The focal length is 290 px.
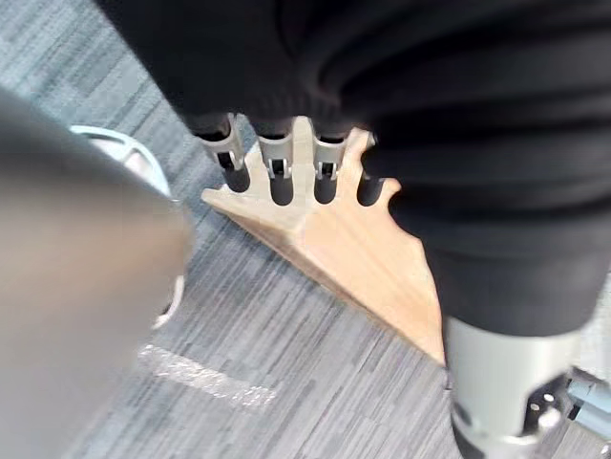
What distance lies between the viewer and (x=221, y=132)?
0.401ft

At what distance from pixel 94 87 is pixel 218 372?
1.941 feet

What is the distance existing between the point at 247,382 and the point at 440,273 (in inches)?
29.08

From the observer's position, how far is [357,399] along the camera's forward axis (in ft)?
3.090

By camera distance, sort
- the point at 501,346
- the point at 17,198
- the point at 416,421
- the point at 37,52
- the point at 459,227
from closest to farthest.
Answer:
the point at 459,227, the point at 501,346, the point at 17,198, the point at 37,52, the point at 416,421

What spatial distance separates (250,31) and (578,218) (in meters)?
0.071

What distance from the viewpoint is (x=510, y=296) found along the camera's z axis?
69 millimetres

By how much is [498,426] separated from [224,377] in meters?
0.674

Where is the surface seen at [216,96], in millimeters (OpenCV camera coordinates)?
(-29, -42, 84)

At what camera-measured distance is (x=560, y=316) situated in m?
0.070

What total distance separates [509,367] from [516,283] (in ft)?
0.121

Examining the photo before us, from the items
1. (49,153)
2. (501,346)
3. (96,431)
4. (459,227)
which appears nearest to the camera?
(459,227)

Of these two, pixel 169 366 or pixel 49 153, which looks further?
pixel 169 366

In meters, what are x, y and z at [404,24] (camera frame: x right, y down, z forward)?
(0.014, -0.034, 0.046)

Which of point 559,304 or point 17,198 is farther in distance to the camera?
point 17,198

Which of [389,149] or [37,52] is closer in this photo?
[389,149]

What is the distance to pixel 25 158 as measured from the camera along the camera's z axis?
0.424ft

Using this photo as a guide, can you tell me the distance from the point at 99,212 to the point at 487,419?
20.3cm

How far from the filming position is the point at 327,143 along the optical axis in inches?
5.32

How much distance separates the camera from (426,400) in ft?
3.745

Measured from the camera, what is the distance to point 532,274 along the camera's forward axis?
0.063 meters

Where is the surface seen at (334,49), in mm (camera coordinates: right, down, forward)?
(4, -35, 54)

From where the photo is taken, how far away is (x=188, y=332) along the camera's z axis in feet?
1.982
